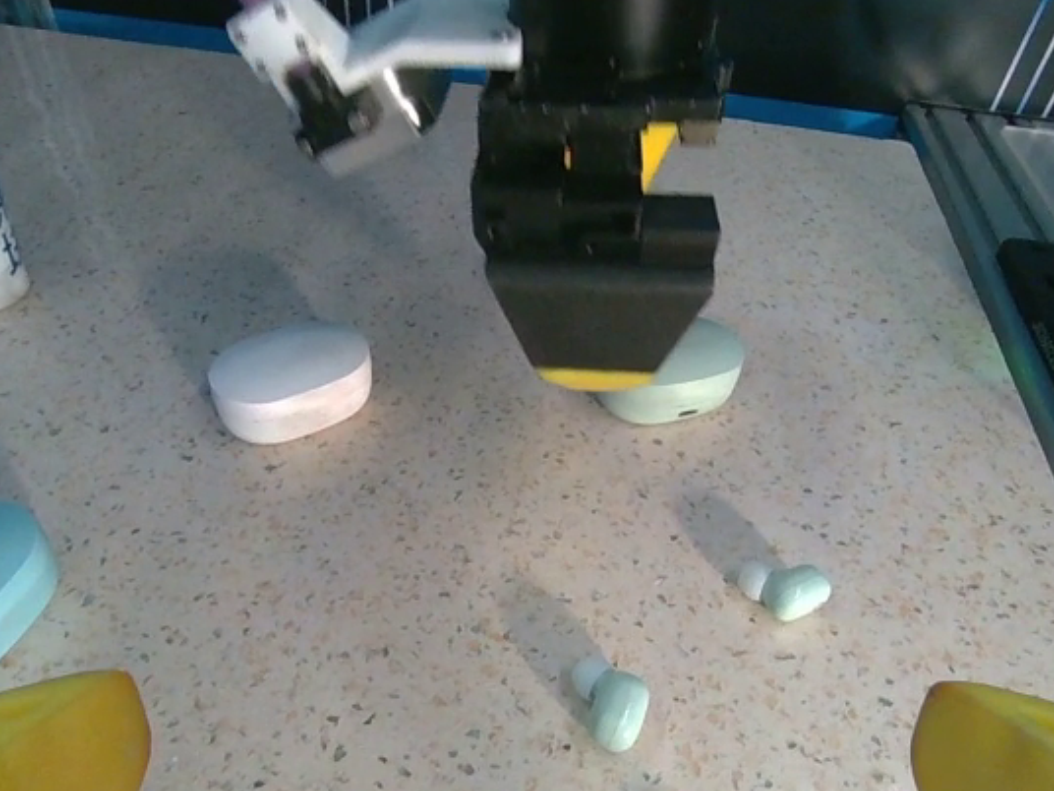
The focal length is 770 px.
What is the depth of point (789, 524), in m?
0.268
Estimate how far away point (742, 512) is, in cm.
27.1
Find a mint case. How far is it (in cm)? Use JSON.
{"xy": [677, 380], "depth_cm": 28.4}
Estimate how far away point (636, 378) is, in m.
0.224
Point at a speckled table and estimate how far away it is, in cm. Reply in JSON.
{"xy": [380, 563], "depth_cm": 24.8}
